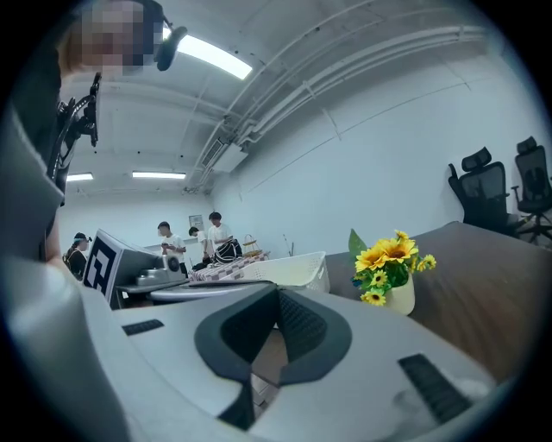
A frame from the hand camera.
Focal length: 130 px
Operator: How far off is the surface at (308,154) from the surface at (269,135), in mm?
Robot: Just about 1031mm.
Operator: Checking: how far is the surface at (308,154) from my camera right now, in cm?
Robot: Estimated at 194.6cm.
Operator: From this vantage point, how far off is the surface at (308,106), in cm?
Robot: That's 178.8cm.
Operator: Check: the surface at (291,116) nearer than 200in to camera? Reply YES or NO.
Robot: YES
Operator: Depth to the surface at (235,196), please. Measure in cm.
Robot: Around 338.3cm.
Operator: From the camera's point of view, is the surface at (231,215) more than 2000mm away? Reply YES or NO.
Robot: YES
